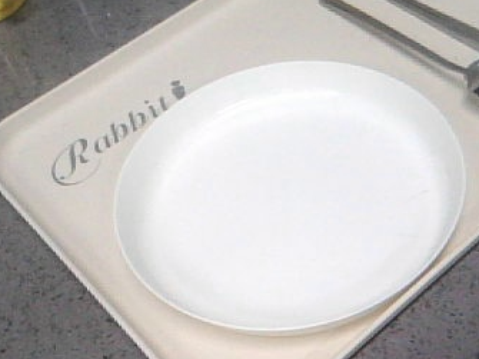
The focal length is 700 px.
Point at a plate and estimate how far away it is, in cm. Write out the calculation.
Location: (290, 196)
Opposite edges: (116, 198), (462, 198)
Apparent size = 462 − 116 = 346 px
Real size ≈ 18.1 cm
Distance from the camera = focal length × real size ÷ apparent size = 700 × 18.1 ÷ 346 = 36.6 cm
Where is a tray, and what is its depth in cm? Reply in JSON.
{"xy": [55, 156], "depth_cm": 42.4}
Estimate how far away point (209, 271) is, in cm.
35.7
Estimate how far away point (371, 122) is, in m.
0.401
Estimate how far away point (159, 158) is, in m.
0.396
